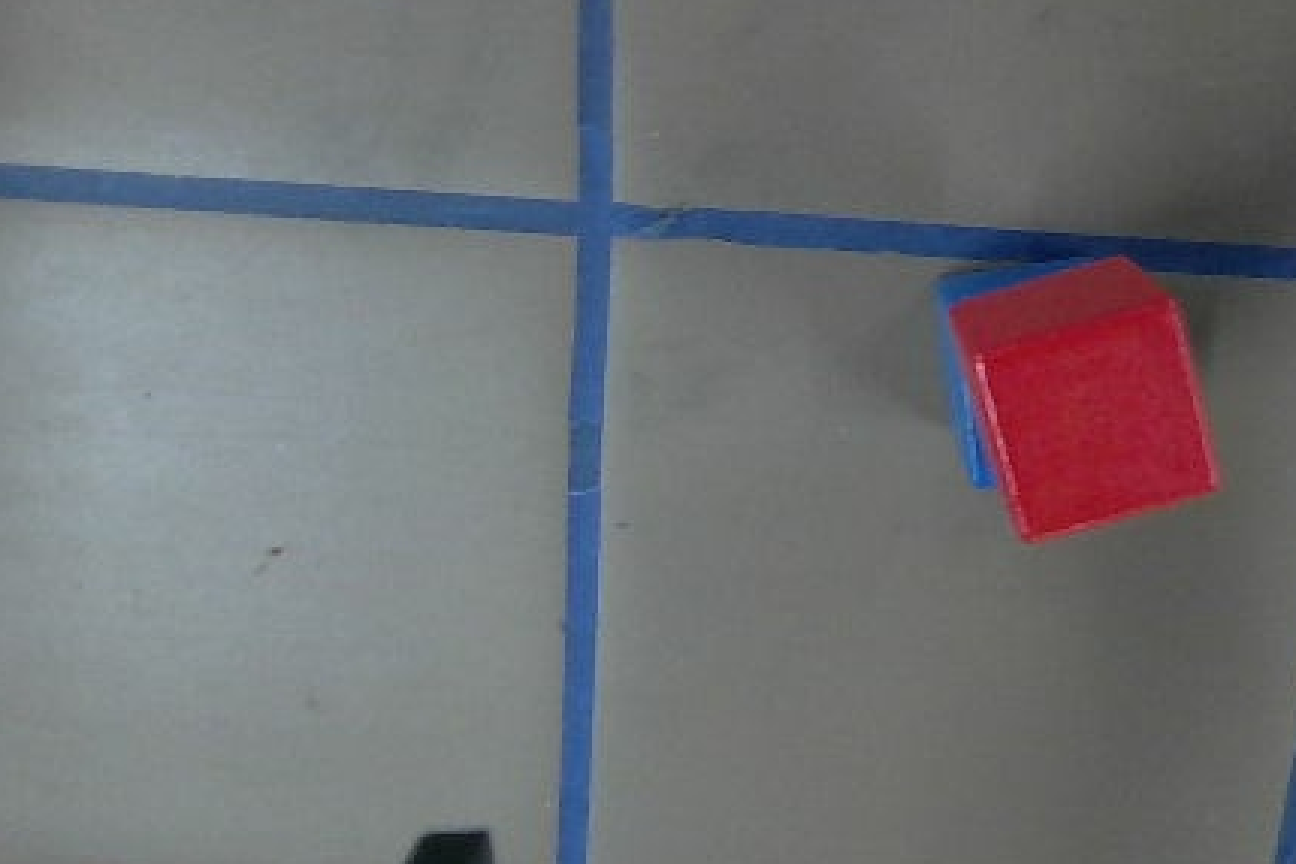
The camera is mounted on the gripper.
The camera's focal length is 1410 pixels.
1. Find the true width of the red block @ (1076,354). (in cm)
Around 4.9 centimeters across.
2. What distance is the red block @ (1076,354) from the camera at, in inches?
That's 12.5 inches.
